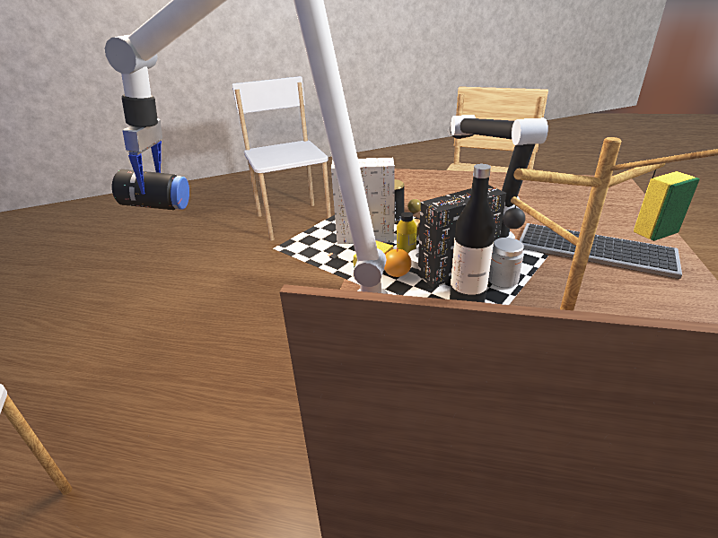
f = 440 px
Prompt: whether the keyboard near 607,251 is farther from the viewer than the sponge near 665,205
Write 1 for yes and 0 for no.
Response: 1

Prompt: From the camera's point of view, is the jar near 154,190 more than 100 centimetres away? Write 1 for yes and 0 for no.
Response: 0

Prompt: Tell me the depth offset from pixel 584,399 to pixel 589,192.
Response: 75.5 centimetres

